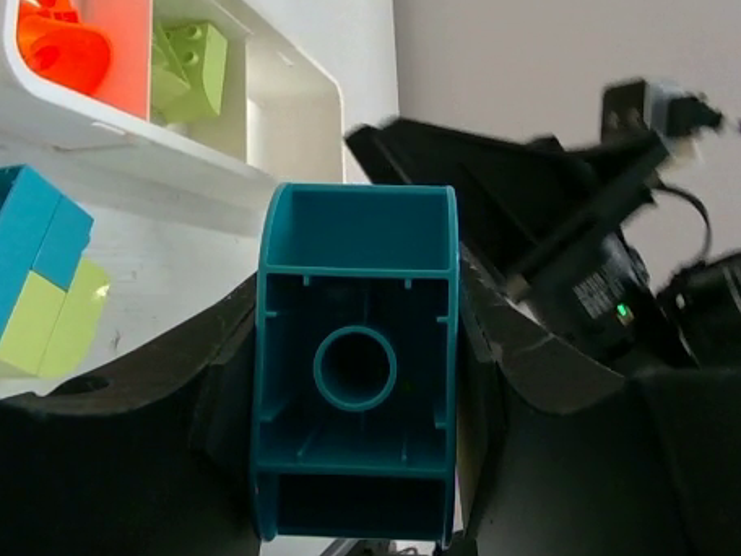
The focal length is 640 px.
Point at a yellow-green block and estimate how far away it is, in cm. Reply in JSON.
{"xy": [72, 335], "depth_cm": 23.5}
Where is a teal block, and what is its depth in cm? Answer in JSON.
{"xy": [65, 241], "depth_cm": 23.6}
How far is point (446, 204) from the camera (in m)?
0.117
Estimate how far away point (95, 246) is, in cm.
29.2
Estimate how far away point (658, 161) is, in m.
0.274
